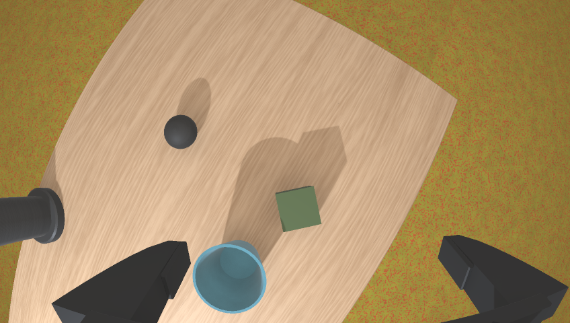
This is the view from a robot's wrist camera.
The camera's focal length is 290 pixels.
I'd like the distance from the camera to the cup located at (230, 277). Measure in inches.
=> 13.4 in.
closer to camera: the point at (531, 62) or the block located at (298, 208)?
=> Going with the block located at (298, 208).
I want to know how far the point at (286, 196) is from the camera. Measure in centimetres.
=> Roughly 30.7 cm from the viewpoint.
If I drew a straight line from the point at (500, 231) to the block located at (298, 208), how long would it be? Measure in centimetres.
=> That's roughly 147.8 cm.
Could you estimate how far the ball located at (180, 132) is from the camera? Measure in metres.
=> Around 0.319 m.
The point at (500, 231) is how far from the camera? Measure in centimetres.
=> Depth: 119.2 cm.
